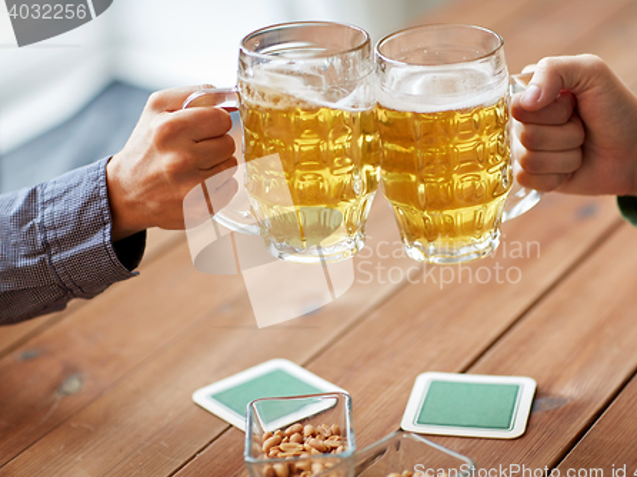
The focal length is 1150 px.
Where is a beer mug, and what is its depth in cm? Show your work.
Location: (304, 139)
Edge pixels: (299, 24), (307, 262)
Size in the image = √((307 − 299)² + (262 − 24)²) = 238 px
Real size ≈ 14.2 cm
Distance from the camera = focal length × real size ÷ size in the image = 1150 × 14.2 ÷ 238 = 68.6 cm
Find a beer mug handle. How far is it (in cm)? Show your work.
Location: (519, 190)
Edge pixels: (517, 216), (519, 74)
Size in the image = √((519 − 517)² + (216 − 74)²) = 142 px
Real size ≈ 10.0 cm
Distance from the camera = focal length × real size ÷ size in the image = 1150 × 10.0 ÷ 142 = 81.0 cm
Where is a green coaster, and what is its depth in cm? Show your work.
Location: (263, 387)
Edge pixels: (193, 400), (346, 392)
Size in the image = √((346 − 193)² + (400 − 392)²) = 153 px
Real size ≈ 11.3 cm
Distance from the camera = focal length × real size ÷ size in the image = 1150 × 11.3 ÷ 153 = 84.9 cm
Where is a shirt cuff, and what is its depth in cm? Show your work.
Location: (82, 232)
Edge pixels: (72, 172), (92, 296)
Size in the image = √((92 − 72)² + (296 − 172)²) = 126 px
Real size ≈ 8.9 cm
Distance from the camera = focal length × real size ÷ size in the image = 1150 × 8.9 ÷ 126 = 81.2 cm
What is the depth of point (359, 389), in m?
0.84
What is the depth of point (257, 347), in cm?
90.6
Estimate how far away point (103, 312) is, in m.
0.96
